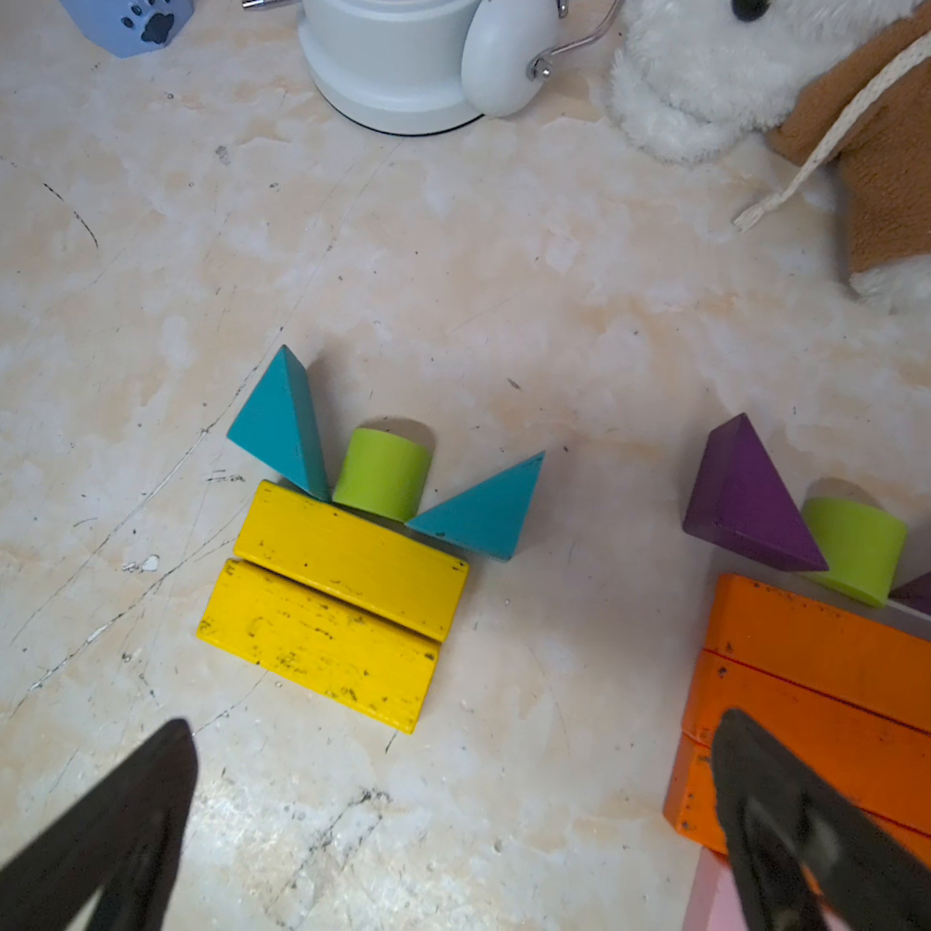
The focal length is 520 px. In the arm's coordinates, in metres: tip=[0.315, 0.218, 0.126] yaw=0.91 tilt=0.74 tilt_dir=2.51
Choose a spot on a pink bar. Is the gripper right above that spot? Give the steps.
Pink bar: at (711, 894)
Spot straight below the gripper: (451, 682)
Offset right in the picture ~ 0.089 m
Offset up in the picture ~ -0.061 m
Picture right, in the arm's axes = (cos(yaw), sin(yaw)) = (cos(0.91), sin(0.91)) = (0.614, 0.790)
Picture up, in the arm's axes = (-sin(yaw), cos(yaw)) = (-0.790, 0.614)
Move = offset right * picture right + offset up * picture up = 0.089 * (0.614, 0.790) + (-0.061) * (-0.790, 0.614) = (0.103, 0.033) m
Target = tip + move = (0.315, 0.218) + (0.103, 0.033) = (0.418, 0.251) m
Length of the move = sqrt(0.103**2 + 0.033**2) = 0.108 m
Lined up (within 0.02 m)? 0.108 >= 0.02, so no
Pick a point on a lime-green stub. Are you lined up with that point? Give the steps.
Lime-green stub: at (382, 471)
Spot straight below the gripper: (451, 682)
Offset right in the picture ~ -0.027 m
Offset up in the picture ~ 0.075 m
Picture right, in the arm's axes = (cos(yaw), sin(yaw)) = (cos(0.91), sin(0.91)) = (0.614, 0.790)
Picture up, in the arm's axes = (-sin(yaw), cos(yaw)) = (-0.790, 0.614)
Move = offset right * picture right + offset up * picture up = -0.027 * (0.614, 0.790) + 0.075 * (-0.790, 0.614) = (-0.076, 0.025) m
Target = tip + move = (0.315, 0.218) + (-0.076, 0.025) = (0.239, 0.243) m
Length of the move = sqrt((-0.076)**2 + 0.025**2) = 0.080 m
Lined up (within 0.02 m)? 0.080 >= 0.02, so no
